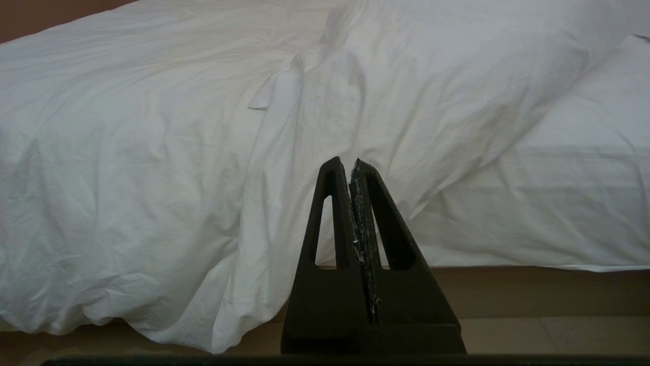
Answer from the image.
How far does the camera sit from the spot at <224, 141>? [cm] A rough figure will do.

47 cm

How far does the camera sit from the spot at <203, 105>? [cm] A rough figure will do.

50 cm

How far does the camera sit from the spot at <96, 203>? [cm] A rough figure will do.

46 cm

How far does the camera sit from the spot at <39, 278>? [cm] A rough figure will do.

50 cm

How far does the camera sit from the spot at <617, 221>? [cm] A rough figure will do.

51 cm

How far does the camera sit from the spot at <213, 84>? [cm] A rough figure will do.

53 cm

